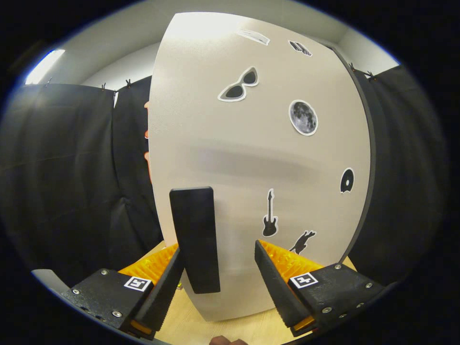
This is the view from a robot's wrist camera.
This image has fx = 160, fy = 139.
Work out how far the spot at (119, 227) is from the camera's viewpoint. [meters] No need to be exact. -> 1.02
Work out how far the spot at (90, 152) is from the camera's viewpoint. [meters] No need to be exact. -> 0.89
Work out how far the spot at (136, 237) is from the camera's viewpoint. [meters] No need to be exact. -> 1.06
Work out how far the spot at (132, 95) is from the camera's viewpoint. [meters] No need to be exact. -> 1.03
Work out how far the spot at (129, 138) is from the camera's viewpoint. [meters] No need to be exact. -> 1.04
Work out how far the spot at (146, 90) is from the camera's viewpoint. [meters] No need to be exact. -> 1.00
